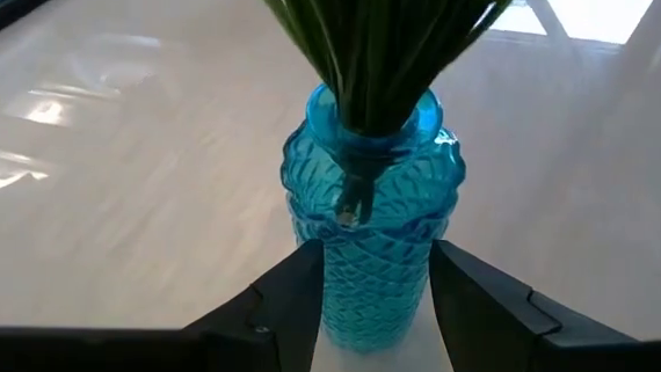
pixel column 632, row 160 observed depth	0.26 metres.
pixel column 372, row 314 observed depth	0.14 metres.
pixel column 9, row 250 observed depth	0.23 metres.
